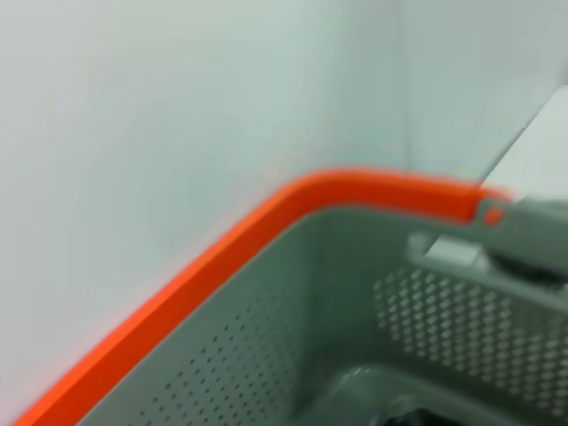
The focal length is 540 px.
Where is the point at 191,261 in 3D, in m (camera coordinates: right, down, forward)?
(-0.052, 0.027, 0.323)

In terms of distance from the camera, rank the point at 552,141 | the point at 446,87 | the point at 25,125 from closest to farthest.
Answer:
the point at 25,125
the point at 446,87
the point at 552,141

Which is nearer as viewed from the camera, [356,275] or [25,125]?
[25,125]

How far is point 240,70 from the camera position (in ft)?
1.023

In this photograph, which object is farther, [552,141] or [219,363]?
[552,141]

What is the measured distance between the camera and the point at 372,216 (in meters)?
0.359

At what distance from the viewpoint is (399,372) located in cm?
42.5

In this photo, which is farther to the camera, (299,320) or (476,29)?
(476,29)

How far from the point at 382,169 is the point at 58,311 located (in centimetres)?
28.3

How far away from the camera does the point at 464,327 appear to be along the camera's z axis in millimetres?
371

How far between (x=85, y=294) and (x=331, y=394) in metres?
0.240

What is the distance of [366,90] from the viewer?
409mm

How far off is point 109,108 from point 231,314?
0.499 ft

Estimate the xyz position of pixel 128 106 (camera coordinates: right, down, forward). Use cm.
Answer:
(-7.4, -5.4, 26.6)

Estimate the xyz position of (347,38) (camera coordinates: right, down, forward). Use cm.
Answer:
(4.8, -12.4, 37.7)

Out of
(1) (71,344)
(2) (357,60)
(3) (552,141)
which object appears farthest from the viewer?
(3) (552,141)

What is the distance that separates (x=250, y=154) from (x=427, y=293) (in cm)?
15.4

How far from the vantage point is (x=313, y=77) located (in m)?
0.361

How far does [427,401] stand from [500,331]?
0.260 feet

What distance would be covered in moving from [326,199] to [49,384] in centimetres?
19.7

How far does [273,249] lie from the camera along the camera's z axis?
1.172 ft

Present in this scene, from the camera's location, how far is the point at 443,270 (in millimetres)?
356

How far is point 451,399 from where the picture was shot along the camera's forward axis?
0.399 meters
